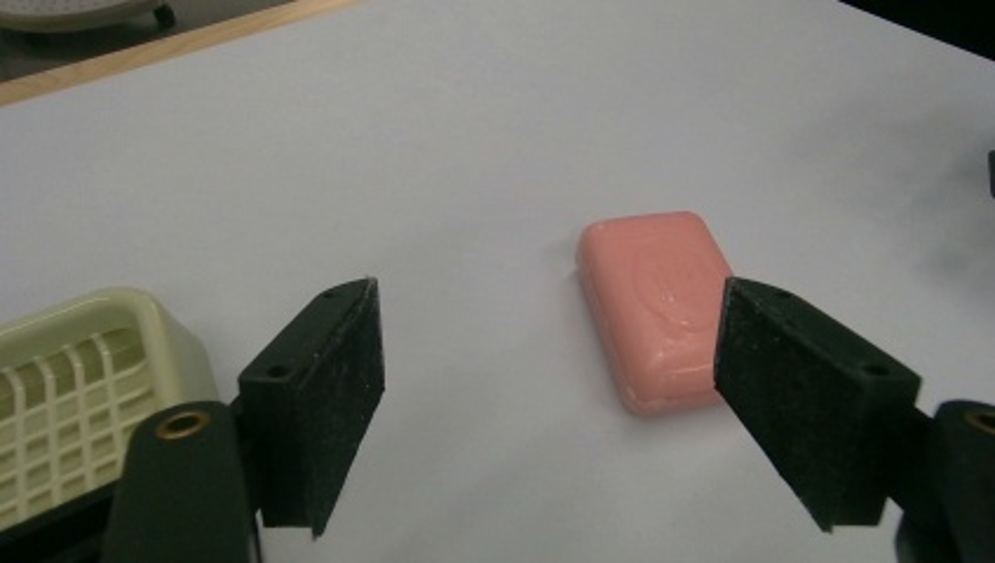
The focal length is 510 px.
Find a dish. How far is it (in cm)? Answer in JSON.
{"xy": [80, 388], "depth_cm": 17.2}
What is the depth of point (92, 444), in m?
0.161
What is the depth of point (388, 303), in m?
0.213
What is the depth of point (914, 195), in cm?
25.6
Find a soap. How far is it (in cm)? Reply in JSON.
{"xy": [655, 308], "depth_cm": 17.9}
